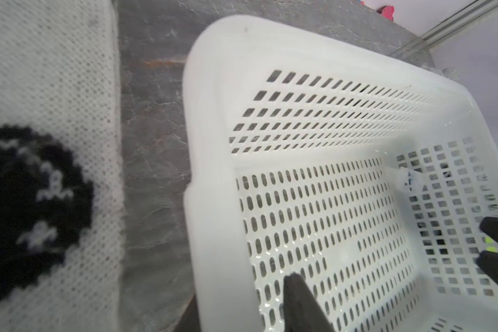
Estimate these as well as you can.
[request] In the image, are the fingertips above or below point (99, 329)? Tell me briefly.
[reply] The fingertips appear above point (99, 329) in the image.
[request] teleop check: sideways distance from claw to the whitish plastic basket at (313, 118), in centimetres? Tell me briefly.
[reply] My estimate is 4.8 centimeters right.
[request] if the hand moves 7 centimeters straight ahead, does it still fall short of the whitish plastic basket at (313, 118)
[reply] yes
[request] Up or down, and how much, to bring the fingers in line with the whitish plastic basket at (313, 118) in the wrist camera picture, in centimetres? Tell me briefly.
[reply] Shift 3.4 centimeters up to line up.
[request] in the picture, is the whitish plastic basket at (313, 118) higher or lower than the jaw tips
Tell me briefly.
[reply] The whitish plastic basket at (313, 118) is higher in the picture.
